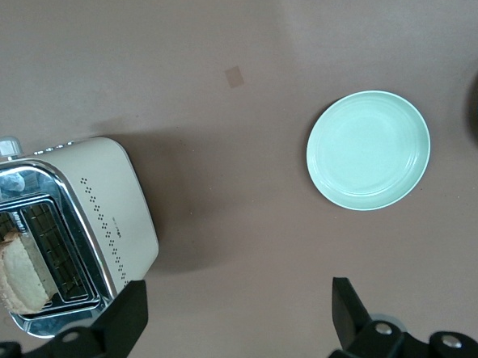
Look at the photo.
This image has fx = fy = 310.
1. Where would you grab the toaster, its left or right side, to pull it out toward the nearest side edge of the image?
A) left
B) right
A
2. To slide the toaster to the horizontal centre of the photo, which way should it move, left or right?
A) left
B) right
B
